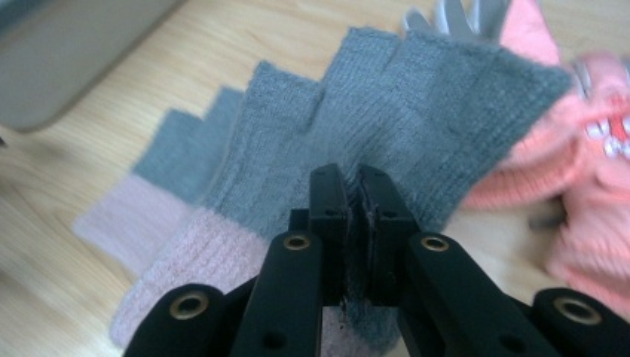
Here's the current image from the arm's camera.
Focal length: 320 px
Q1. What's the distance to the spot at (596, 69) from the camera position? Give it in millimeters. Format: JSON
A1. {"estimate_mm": 232}

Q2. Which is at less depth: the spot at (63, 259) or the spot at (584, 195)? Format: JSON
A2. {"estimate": "spot at (584, 195)"}

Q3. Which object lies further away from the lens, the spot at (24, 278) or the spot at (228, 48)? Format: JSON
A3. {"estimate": "spot at (228, 48)"}

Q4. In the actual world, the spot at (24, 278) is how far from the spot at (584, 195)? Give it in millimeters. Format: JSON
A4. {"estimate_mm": 351}

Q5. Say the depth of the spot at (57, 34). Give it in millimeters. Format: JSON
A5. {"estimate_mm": 246}

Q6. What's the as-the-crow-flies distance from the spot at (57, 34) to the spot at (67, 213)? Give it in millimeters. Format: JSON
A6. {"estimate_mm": 137}

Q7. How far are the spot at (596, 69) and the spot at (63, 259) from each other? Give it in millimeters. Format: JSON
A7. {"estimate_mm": 397}

